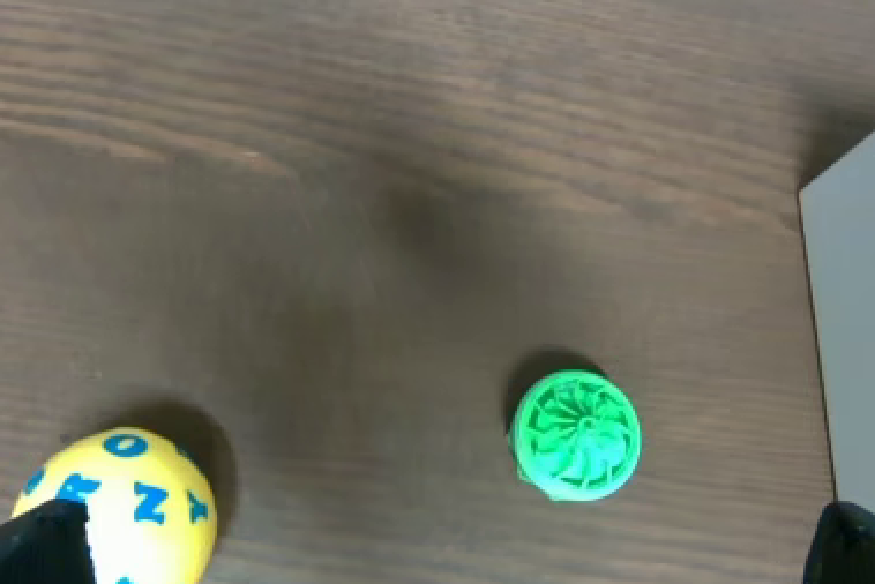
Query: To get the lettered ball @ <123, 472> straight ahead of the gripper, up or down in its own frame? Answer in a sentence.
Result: In the end effector's frame, pointing straight at the lettered ball @ <123, 472> requires the gripper to move down.
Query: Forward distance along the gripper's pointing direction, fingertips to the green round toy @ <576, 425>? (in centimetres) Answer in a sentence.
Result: Depth-wise, along the approach, the green round toy @ <576, 425> lies in front of the fingers by 17.1 centimetres.
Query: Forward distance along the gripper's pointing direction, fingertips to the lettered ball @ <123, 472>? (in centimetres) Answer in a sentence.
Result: Depth-wise, along the approach, the lettered ball @ <123, 472> lies in front of the fingers by 11.8 centimetres.
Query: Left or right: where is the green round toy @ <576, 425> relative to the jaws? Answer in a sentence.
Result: The lateral correction needed for the green round toy @ <576, 425> is to the right.
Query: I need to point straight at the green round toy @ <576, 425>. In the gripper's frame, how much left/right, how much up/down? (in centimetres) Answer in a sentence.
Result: In the end effector's frame, pointing the fingers straight at the green round toy @ <576, 425> calls for a shift of 5.5 centimetres right and 11.2 centimetres down.
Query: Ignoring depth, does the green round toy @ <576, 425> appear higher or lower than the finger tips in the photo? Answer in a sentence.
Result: The green round toy @ <576, 425> is higher in the photo.
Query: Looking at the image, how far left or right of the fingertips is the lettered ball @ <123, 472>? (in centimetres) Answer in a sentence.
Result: Laterally, the lettered ball @ <123, 472> lies away from the gripper tips by 10.1 centimetres left.
